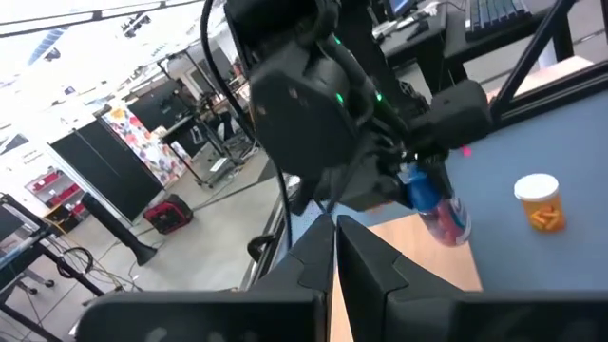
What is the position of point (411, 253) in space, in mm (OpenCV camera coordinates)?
(151, 113, 439)

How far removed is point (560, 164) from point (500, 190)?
3.81 inches

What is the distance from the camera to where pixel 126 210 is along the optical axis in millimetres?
4910

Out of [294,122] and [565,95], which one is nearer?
[294,122]

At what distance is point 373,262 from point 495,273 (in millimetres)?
427

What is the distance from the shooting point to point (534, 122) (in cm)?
61.6

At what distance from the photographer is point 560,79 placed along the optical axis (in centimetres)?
61.8

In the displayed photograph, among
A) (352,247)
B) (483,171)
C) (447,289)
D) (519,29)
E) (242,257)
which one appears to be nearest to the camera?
(447,289)

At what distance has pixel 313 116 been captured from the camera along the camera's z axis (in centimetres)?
19.5

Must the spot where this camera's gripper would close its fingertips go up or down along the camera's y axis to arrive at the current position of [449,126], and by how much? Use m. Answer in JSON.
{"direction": "up", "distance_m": 0.063}

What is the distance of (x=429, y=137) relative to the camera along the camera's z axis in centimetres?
29.1

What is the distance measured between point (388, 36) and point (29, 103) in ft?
17.027

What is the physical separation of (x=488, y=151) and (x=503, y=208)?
0.562ft

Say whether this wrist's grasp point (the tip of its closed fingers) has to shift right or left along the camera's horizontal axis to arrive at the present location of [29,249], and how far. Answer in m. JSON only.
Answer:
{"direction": "left", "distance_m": 2.635}

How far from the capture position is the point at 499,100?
62.3cm

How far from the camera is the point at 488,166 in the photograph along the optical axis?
0.575 m

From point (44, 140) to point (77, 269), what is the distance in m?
2.192

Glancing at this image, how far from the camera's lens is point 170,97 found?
15.224 ft

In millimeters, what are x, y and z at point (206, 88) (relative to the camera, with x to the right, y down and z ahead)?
(-1636, -1396, 5017)

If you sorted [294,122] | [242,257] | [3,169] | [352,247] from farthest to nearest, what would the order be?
[3,169], [242,257], [294,122], [352,247]

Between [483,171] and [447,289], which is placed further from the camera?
[483,171]

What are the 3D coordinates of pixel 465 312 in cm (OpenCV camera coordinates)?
(1.9, 1.6, 3.5)

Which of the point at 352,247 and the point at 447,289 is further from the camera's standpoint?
the point at 352,247

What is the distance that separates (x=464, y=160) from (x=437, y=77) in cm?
55.0

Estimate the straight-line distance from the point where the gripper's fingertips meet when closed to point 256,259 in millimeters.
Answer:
687

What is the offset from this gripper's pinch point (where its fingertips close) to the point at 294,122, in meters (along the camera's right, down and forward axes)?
(-0.018, -0.053, 0.090)

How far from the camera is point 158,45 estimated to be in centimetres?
473.5
